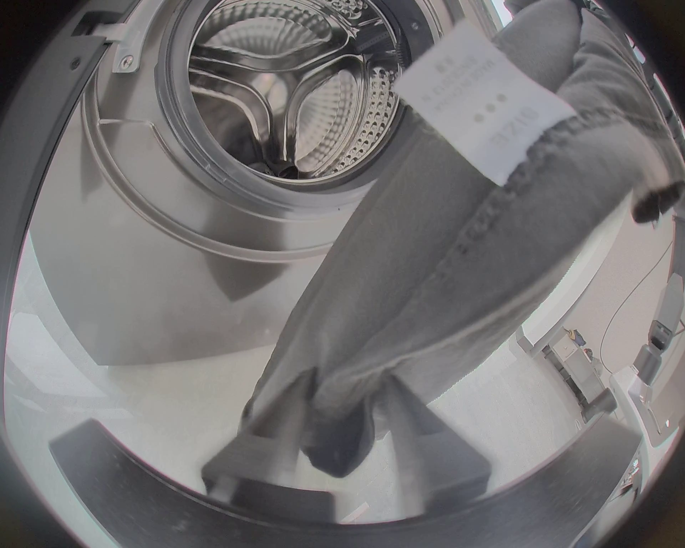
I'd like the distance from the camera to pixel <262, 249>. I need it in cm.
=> 21.5 centimeters
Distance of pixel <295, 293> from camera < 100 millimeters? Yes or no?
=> no
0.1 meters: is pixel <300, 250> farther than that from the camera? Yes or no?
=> yes
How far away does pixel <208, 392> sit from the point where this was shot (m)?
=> 0.238 meters
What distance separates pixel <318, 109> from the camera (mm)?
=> 360 millimeters
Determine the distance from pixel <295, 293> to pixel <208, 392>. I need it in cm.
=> 23.5 centimeters
